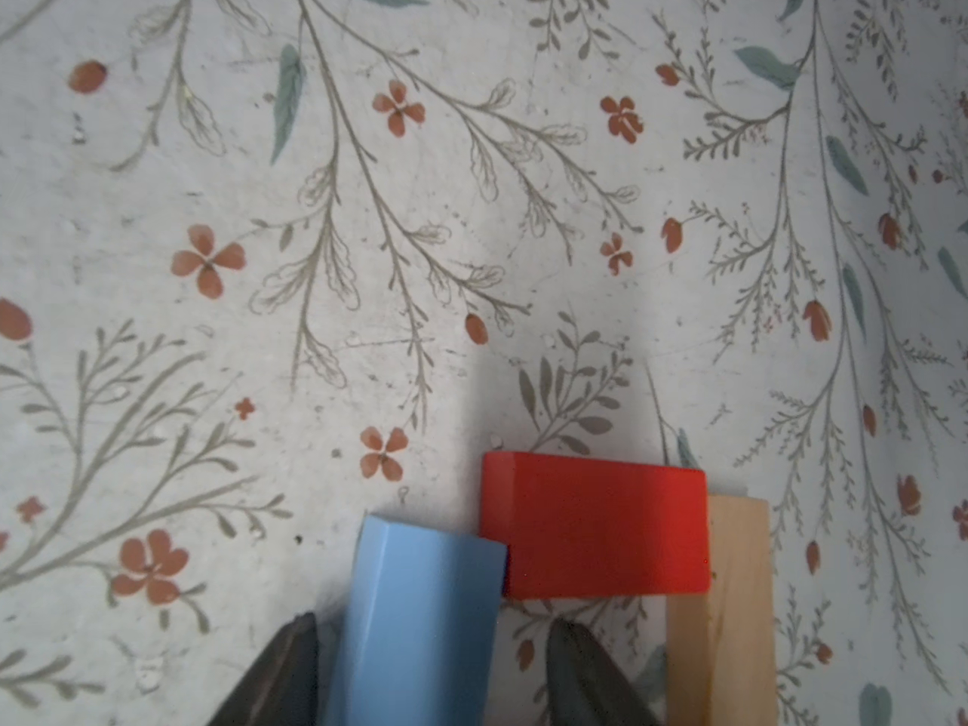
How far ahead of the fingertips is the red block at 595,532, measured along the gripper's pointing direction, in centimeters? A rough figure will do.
3 cm.
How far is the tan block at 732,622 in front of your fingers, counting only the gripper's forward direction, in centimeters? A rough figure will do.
3 cm.
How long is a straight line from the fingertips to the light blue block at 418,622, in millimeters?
7 mm.
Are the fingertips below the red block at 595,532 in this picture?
Yes.
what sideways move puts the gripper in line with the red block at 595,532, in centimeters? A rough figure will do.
Right 4 cm.
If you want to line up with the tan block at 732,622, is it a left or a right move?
Right.
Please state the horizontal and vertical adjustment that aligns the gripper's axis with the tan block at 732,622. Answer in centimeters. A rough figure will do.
Right 8 cm and down 3 cm.
